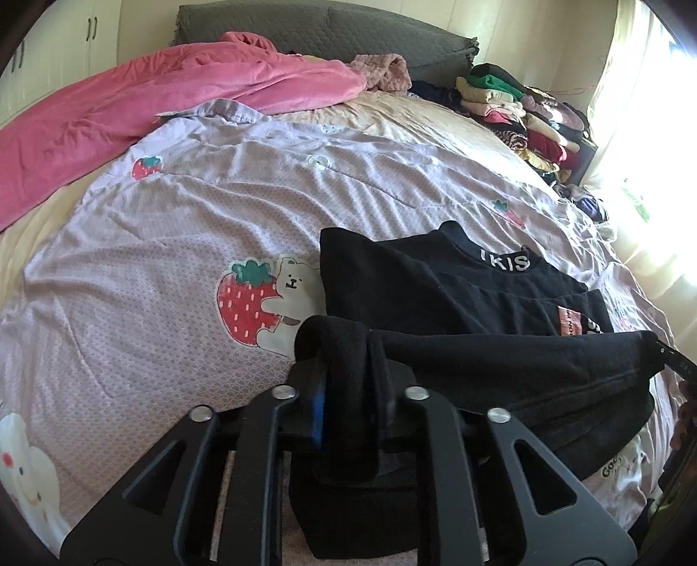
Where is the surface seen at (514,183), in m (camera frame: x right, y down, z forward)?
(0.371, -0.208, 0.489)

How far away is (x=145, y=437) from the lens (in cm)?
10.2

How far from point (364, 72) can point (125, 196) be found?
1333 mm

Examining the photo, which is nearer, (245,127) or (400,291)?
(400,291)

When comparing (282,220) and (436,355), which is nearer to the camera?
(436,355)

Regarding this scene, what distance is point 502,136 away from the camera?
1225 millimetres

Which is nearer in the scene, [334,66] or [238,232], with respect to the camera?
[238,232]

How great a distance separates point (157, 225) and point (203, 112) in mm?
371

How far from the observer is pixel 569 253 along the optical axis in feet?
1.131

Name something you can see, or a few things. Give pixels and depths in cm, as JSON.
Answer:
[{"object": "lilac strawberry quilt", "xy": [174, 244], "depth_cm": 19.5}, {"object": "black shirt", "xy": [436, 288], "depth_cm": 18.3}]

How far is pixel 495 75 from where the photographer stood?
3.703 ft

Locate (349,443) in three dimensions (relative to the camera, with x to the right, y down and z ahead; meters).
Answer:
(0.000, 0.064, 0.090)

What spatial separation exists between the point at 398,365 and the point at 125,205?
332 mm

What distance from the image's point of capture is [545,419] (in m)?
0.124

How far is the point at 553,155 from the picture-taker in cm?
122.8

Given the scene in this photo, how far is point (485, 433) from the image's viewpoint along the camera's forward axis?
0.057 metres

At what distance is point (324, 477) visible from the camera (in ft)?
0.279

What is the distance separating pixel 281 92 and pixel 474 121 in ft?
3.931
